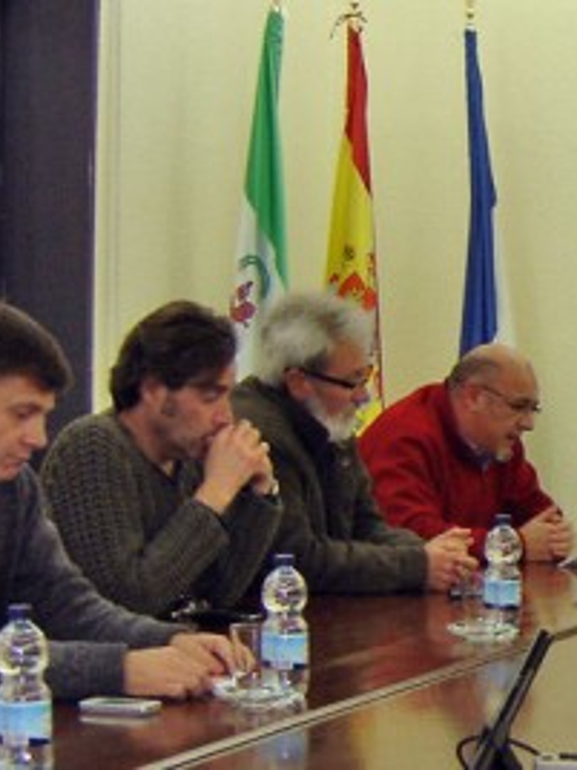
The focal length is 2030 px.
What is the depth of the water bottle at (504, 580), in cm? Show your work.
Edges: (508, 514), (502, 625)
Actual size ≈ 19.7 cm
Apparent size = √((508 − 502)² + (625 − 514)²) = 111 px
Distance from the camera = focal length × actual size ÷ apparent size = 2030 × 19.7 ÷ 111 = 360.3 cm
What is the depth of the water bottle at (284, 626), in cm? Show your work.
Edges: (285, 553), (284, 692)
Actual size ≈ 19.7 cm
Apparent size = √((285 − 284)² + (692 − 553)²) = 139 px
Distance from the camera = focal length × actual size ÷ apparent size = 2030 × 19.7 ÷ 139 = 287.7 cm
